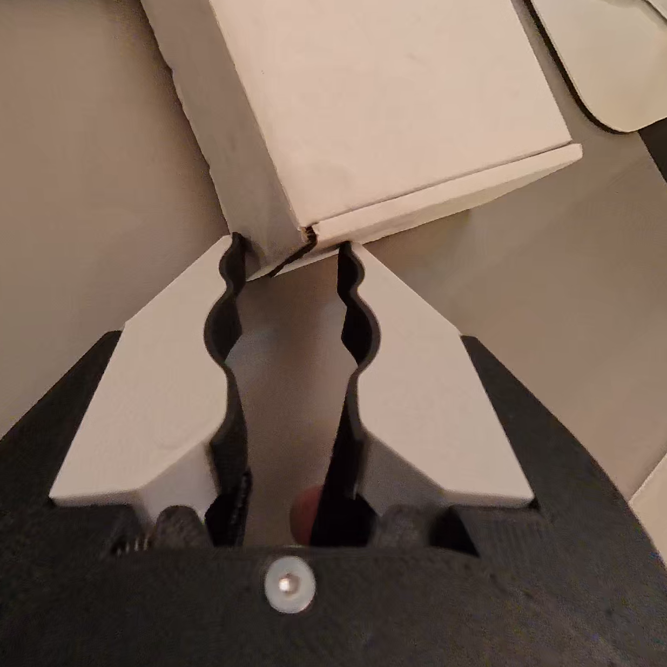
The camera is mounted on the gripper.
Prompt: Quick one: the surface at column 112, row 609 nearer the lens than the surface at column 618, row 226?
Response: Yes.

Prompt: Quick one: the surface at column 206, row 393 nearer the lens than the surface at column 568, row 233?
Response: Yes.

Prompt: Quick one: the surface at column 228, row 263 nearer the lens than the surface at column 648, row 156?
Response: Yes.

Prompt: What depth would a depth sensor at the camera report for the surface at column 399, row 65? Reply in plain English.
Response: From the lens, the surface at column 399, row 65 is about 0.125m away.

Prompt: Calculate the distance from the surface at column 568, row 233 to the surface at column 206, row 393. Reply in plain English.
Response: The Euclidean distance from the surface at column 568, row 233 to the surface at column 206, row 393 measures 0.207m.

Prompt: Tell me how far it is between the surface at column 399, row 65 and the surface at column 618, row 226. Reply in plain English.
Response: Measured in 3D, the distance from the surface at column 399, row 65 to the surface at column 618, row 226 is 0.169m.

